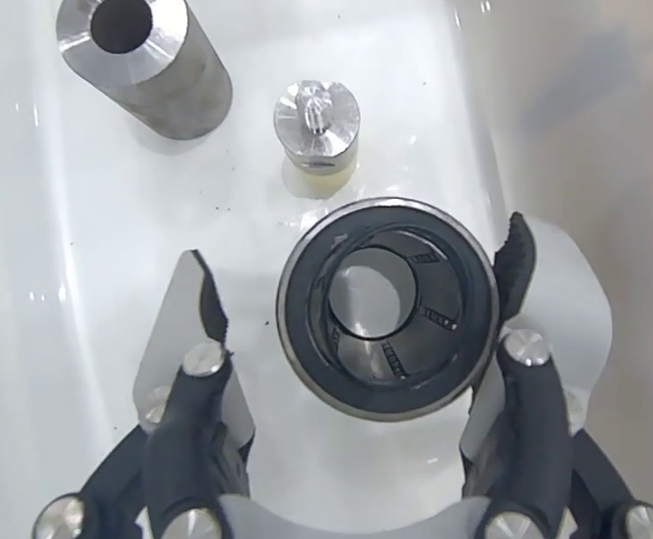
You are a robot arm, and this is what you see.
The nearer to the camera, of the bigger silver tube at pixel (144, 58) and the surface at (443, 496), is the bigger silver tube at pixel (144, 58).
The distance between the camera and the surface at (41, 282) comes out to 17.5 cm.
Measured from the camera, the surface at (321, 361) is 10.1 cm away.
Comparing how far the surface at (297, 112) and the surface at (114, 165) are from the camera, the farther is the surface at (114, 165).
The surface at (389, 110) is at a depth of 16.9 cm.
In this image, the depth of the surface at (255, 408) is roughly 17.3 cm.
